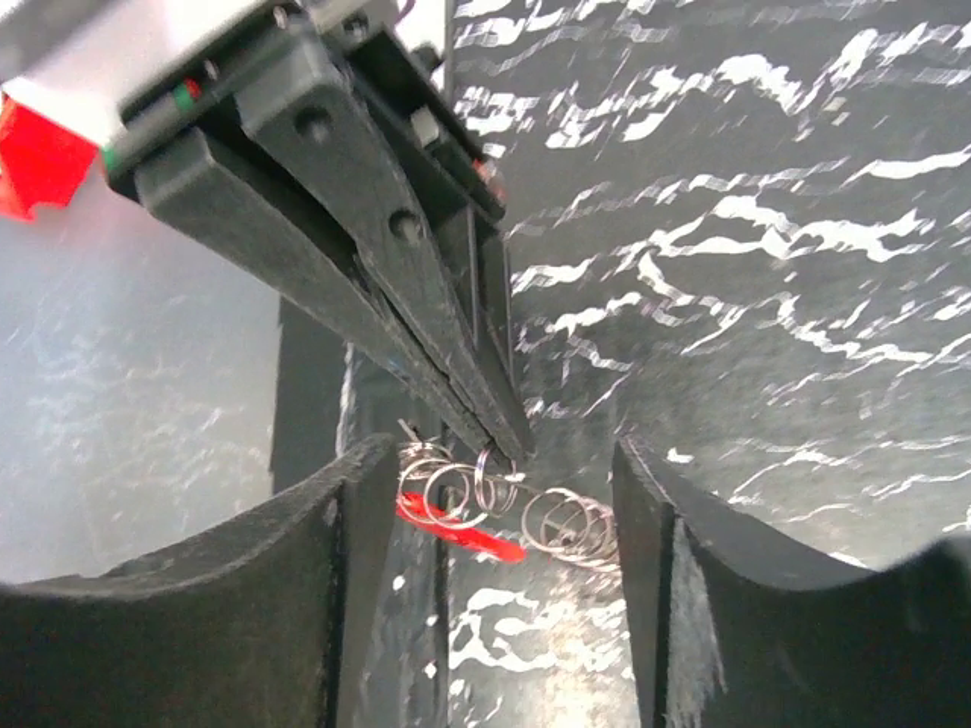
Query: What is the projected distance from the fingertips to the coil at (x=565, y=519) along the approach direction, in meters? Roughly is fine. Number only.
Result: 0.09
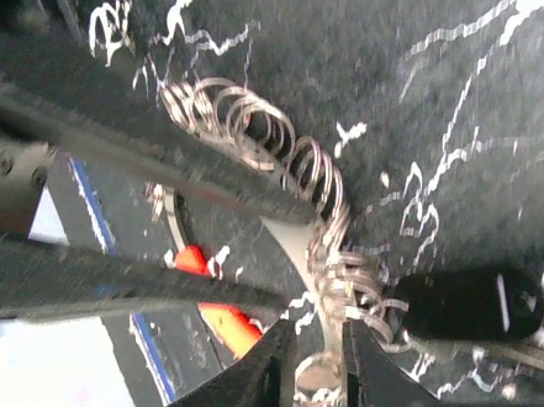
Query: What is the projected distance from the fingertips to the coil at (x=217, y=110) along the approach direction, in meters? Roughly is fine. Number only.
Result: 0.10
